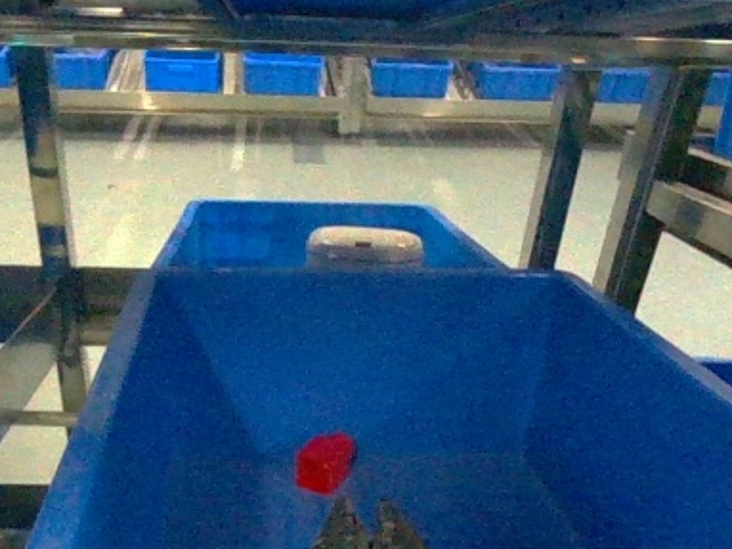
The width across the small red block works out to 4cm.
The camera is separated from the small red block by 62cm.
